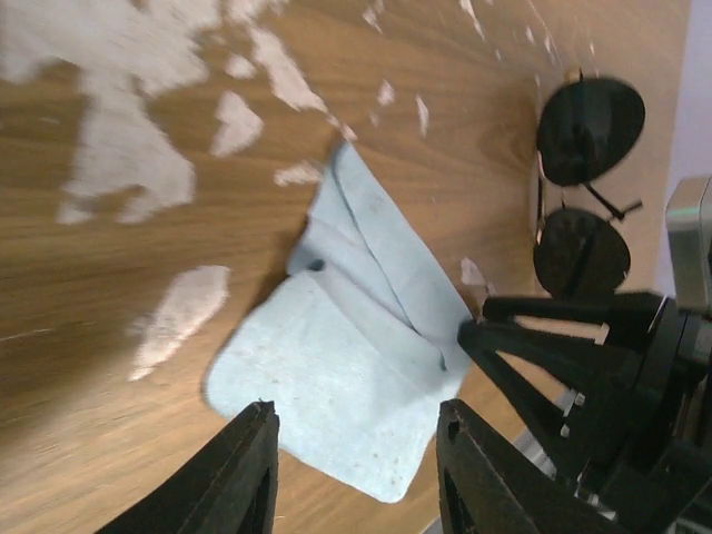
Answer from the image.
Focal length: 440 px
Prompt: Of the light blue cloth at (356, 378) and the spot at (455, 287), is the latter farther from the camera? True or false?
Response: True.

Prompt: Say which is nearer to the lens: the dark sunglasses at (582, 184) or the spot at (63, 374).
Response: Closer: the spot at (63, 374)

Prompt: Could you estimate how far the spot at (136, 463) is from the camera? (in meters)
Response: 0.114 meters or so.

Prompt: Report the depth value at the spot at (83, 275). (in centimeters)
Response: It's roughly 9.9 centimeters from the lens.

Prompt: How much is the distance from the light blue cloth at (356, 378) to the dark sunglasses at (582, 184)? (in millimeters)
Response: Roughly 189 millimeters in a straight line.

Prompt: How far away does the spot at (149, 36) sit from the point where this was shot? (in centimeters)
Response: 10.2 centimeters or so.

